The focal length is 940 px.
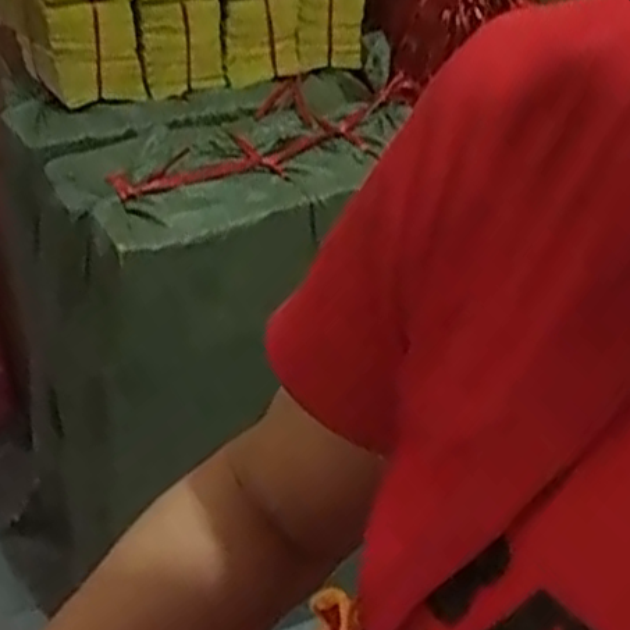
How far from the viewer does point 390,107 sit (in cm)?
130.7

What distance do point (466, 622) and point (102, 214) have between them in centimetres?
87.5

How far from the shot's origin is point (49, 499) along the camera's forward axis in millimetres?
1721

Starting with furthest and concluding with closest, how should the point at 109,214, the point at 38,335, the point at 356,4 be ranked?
the point at 356,4 > the point at 38,335 > the point at 109,214

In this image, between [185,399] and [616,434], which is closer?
[616,434]

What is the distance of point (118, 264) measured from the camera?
1020 millimetres

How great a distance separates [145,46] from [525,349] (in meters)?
1.16

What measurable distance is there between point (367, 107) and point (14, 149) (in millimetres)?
489

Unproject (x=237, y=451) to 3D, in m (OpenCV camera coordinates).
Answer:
(-0.034, 0.060, 0.413)

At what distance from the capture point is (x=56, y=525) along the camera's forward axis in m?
1.73

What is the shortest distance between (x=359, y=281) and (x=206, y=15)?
3.648 feet

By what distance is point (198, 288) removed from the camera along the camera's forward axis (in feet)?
3.49

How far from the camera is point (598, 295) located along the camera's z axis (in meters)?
0.22

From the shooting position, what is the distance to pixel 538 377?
0.737ft

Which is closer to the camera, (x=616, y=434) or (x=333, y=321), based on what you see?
(x=616, y=434)

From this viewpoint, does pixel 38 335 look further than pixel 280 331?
Yes

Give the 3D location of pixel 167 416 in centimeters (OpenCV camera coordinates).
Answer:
(-18.1, 12.4, 114.3)

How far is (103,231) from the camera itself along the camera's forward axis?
99.2cm

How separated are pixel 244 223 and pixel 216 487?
69.6cm

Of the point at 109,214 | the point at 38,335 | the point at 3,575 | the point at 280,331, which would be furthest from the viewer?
the point at 3,575

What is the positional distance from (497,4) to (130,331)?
2.878 feet

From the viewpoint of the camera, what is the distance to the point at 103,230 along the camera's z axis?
99.3 centimetres

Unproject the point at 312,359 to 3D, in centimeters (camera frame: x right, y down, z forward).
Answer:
(-0.1, 1.5, 32.3)
